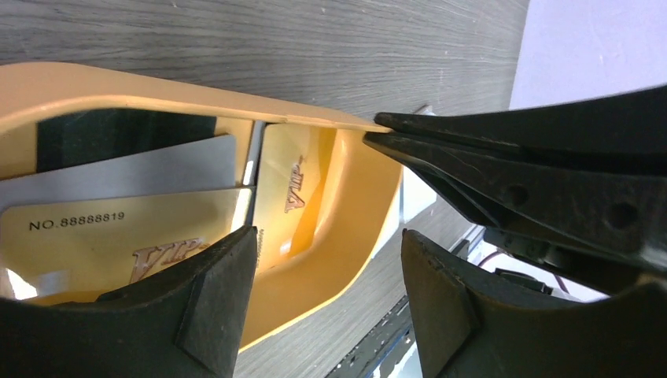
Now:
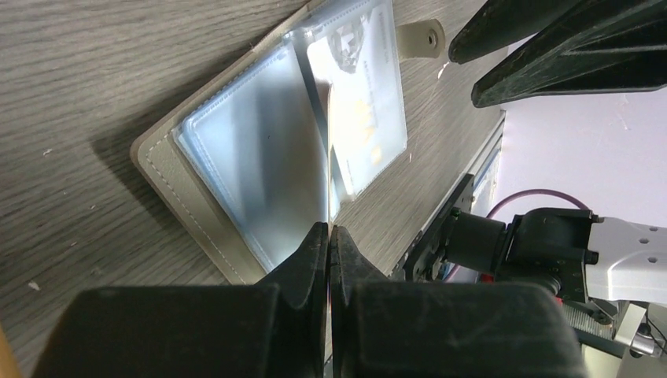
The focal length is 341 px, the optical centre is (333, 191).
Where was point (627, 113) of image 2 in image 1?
hidden
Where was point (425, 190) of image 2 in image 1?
[437, 239]
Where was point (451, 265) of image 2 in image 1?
hidden
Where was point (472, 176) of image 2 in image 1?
[468, 241]
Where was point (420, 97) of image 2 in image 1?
hidden
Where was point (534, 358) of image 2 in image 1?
on the gripper
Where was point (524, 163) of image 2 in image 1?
hidden
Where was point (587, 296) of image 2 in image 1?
hidden
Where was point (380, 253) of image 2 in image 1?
hidden
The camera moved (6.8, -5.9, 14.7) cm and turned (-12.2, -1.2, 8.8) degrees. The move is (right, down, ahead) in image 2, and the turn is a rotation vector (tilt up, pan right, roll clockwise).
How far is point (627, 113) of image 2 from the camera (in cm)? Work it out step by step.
In image 1: hidden, so can't triangulate
Depth by eye ~ 49.3 cm
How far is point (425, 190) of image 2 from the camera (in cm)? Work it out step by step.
In image 1: (437, 239)
Lens distortion: small
With the camera's turn undone = (437, 239) rotated by (12.2, 1.2, -8.8) degrees = (445, 149)
Disparity in y = 149 - 190 = -41 px
Pixels from centre = 149 - 191 = -42 px
Depth = (focal length * move down - pixels from centre * move ahead) / disparity = (341 * (-5.9) - (-42) * 14.7) / (-41) = (-2011.9 - (-617.4)) / (-41) = -1394.5 / (-41) = 34.0 cm
